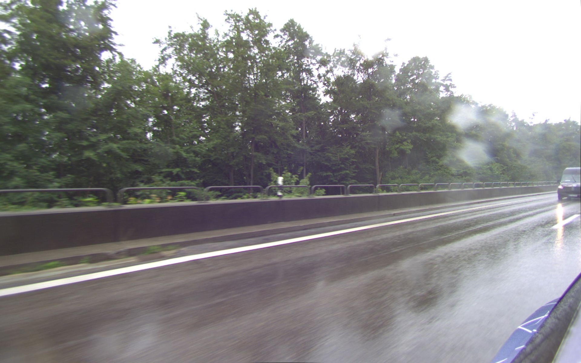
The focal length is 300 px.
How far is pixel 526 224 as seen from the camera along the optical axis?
9827 mm

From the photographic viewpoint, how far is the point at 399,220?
1081 centimetres

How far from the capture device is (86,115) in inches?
633

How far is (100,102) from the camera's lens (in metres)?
19.0

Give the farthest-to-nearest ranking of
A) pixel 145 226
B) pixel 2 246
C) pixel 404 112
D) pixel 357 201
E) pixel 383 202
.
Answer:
pixel 404 112 > pixel 383 202 > pixel 357 201 > pixel 145 226 > pixel 2 246

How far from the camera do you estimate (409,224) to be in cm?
969

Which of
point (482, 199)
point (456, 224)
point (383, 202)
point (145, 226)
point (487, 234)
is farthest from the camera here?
point (482, 199)

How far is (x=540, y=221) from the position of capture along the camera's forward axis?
1073 centimetres

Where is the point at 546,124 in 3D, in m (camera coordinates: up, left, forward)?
(11.80, -59.79, 69.12)

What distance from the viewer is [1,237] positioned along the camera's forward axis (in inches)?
205

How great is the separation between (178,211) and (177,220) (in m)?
0.21

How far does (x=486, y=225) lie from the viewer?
956 centimetres

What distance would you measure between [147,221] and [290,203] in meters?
4.33

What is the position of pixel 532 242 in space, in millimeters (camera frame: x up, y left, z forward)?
(-1473, -5886, 7190)

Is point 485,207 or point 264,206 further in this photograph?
point 485,207

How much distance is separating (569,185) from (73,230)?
1249 inches

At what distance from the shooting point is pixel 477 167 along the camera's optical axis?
35800 mm

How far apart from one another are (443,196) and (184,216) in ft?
49.0

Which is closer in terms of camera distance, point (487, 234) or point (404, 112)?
point (487, 234)

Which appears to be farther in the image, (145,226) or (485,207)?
(485,207)

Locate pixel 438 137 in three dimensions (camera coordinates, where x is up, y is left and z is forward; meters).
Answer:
(4.68, -18.19, 35.87)

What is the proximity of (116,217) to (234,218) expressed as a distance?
9.50 feet

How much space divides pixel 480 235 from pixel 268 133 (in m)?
18.1
